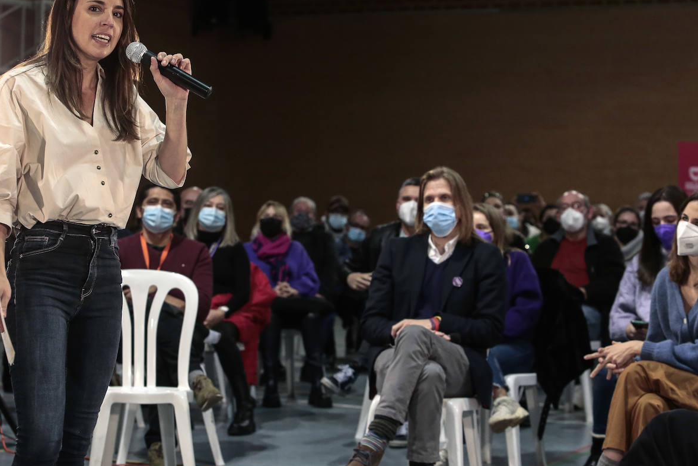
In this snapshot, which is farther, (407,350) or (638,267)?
(638,267)

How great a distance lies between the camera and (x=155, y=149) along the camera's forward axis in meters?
2.13

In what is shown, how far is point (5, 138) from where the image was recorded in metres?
1.86

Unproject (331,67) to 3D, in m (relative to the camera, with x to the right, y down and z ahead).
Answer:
(-0.23, -2.10, 11.75)

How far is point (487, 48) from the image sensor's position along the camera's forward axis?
11.1m

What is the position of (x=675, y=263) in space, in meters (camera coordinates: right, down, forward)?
(1.15, 0.11, 3.25)

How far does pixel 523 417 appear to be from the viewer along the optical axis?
141 inches

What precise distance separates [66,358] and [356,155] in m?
9.86

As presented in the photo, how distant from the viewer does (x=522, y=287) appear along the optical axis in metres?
4.15

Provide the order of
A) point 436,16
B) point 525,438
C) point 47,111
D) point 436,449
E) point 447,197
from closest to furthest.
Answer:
point 47,111 < point 436,449 < point 447,197 < point 525,438 < point 436,16

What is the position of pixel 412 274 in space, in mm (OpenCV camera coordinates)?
(247, 161, 3588)

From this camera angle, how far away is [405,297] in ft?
11.8

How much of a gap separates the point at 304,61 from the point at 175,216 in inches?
298

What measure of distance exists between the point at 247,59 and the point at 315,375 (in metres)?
7.10

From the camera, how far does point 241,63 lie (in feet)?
39.2

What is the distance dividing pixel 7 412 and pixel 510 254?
237 centimetres

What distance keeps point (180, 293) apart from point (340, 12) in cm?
792

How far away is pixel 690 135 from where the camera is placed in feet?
34.0

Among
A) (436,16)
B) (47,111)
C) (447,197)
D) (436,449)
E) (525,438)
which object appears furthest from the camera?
(436,16)

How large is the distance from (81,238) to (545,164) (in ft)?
31.0

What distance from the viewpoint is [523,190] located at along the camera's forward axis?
431 inches

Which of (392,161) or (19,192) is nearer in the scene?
(19,192)

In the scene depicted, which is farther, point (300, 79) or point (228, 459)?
point (300, 79)
